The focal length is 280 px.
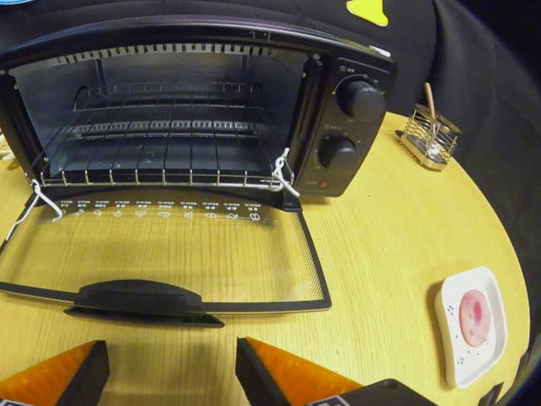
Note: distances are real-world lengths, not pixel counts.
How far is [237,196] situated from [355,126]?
0.447 ft

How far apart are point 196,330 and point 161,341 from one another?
0.029 m

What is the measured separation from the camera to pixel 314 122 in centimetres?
22.9

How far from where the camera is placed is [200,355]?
6.71 inches

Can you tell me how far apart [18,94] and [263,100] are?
279 millimetres

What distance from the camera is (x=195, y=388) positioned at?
0.491ft

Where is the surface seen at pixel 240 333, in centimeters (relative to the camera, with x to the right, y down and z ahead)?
(-1.7, 11.3, 19.2)

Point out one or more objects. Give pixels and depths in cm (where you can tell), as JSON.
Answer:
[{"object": "black toaster oven", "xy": [190, 115]}, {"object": "white square plate", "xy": [468, 366]}, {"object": "round pale wooden table", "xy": [389, 221], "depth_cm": 33.2}]

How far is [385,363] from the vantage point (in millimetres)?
196

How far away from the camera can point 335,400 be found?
7.1 centimetres

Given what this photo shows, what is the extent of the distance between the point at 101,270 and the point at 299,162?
21.1cm

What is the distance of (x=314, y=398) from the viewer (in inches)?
3.13

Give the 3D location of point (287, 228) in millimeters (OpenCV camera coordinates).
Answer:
(17, 29, 281)

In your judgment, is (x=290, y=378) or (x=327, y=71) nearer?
(x=290, y=378)

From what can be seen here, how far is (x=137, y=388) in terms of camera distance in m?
0.136

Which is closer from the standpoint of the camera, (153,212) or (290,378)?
(290,378)

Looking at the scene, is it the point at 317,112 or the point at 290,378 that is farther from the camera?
the point at 317,112

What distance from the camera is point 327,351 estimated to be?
19.6 centimetres
